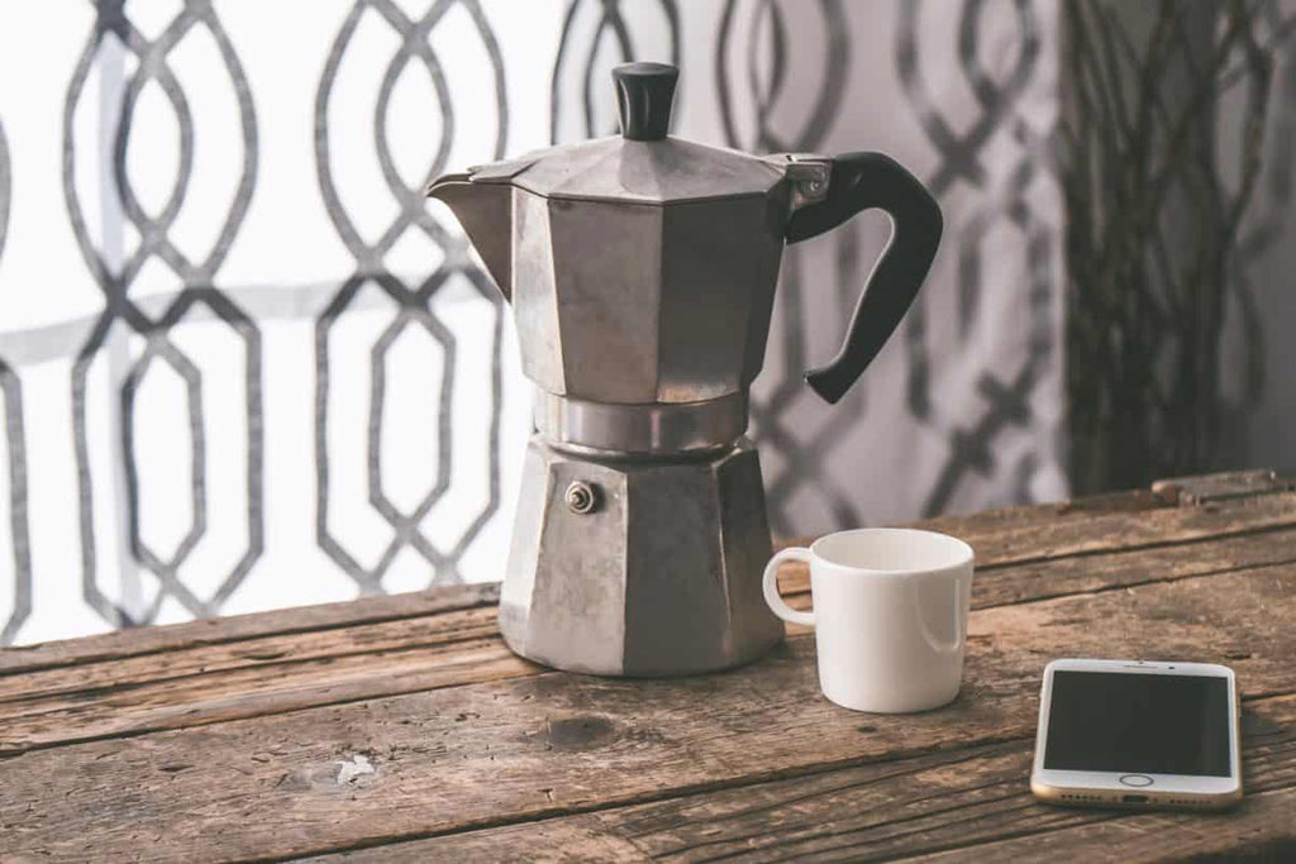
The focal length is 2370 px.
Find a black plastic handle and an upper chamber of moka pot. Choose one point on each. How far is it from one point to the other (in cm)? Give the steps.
Black plastic handle: pixel (892, 267), depth ≈ 89.0 cm
Upper chamber of moka pot: pixel (635, 254), depth ≈ 85.4 cm
Difference in the image plane ≈ 9.6 cm
Depth difference = 89.0 - 85.4 = 3.6 cm
Straight-line distance = √(difference in the image plane² + depth difference²) = √(9.6² + 3.6²) = 10.3 cm
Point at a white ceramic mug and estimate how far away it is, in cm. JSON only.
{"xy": [884, 614], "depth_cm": 84.5}
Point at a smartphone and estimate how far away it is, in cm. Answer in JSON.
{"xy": [1137, 735], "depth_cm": 81.1}
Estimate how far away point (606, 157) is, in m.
0.866
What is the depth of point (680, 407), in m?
0.881
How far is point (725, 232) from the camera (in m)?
0.861
